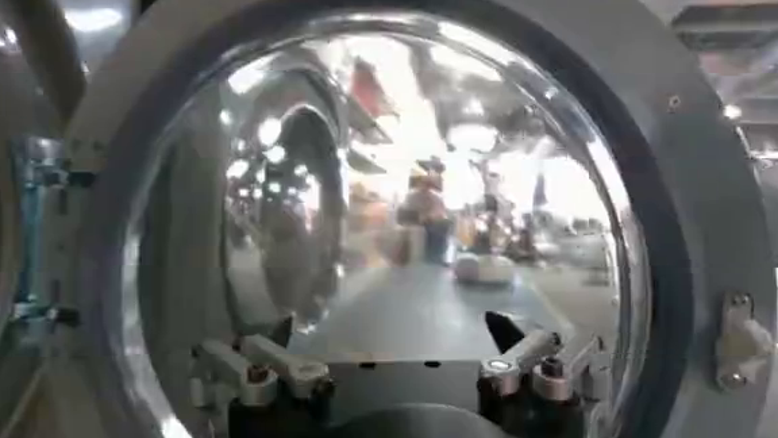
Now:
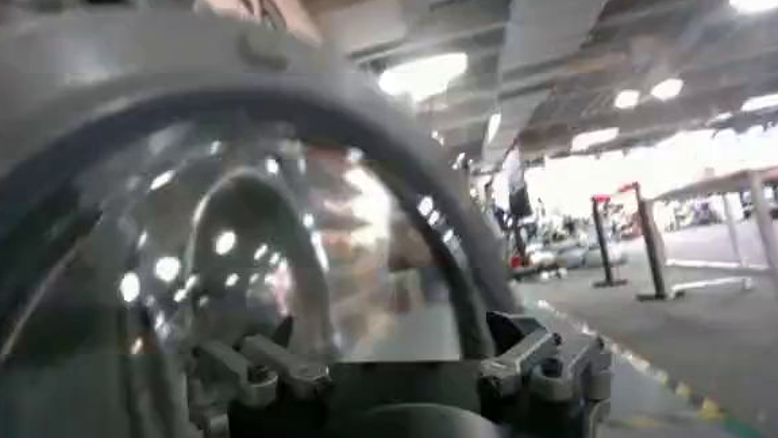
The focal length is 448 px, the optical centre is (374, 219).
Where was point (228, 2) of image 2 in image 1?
out of view
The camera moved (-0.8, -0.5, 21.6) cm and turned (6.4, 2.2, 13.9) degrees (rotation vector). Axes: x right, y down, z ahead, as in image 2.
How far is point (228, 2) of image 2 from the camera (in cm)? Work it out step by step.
In image 1: out of view, so can't triangulate
Depth ≈ 277.4 cm
